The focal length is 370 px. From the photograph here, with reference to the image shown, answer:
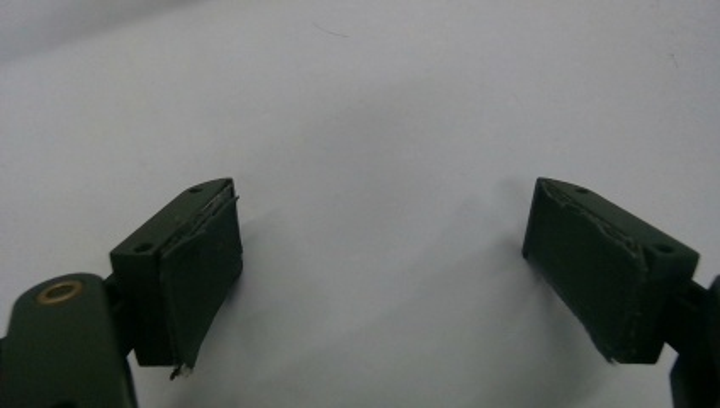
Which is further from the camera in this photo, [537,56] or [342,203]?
[537,56]

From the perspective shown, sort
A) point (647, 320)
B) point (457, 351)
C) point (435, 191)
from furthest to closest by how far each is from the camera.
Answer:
point (435, 191) → point (457, 351) → point (647, 320)

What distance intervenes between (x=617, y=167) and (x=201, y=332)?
128mm

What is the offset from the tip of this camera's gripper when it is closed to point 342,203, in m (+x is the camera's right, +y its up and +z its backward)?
(-0.015, 0.008, 0.001)

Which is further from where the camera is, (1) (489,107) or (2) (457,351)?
(1) (489,107)

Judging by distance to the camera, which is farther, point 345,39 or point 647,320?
point 345,39

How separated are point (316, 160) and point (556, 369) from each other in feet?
0.290

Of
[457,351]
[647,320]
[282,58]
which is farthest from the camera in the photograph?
[282,58]

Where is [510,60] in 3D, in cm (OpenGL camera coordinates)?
(5.6, 5.4, -13.8)

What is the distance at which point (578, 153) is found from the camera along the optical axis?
0.120m

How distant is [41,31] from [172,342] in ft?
0.503

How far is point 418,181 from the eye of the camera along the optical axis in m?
0.115

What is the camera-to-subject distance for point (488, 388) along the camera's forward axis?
0.295 feet

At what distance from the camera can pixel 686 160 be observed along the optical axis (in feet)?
0.389

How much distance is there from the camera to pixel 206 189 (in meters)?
0.086

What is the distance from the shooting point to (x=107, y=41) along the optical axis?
0.143 m

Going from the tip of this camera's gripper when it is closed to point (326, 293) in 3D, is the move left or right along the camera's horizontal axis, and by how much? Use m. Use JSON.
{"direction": "left", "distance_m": 0.019}

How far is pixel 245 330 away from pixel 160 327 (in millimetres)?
34

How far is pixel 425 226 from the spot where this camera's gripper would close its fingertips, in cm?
1.1

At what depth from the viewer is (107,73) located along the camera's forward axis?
0.443 ft

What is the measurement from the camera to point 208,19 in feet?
0.485

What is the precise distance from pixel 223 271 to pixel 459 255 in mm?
63

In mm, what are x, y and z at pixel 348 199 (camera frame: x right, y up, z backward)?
(-3, 1, -113)

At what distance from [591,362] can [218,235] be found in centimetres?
9.6

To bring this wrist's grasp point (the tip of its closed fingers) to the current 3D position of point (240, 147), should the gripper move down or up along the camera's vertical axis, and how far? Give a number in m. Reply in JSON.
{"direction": "up", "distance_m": 0.026}

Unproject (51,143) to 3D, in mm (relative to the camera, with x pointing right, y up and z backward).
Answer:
(-103, 20, -122)

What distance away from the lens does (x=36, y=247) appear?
106mm
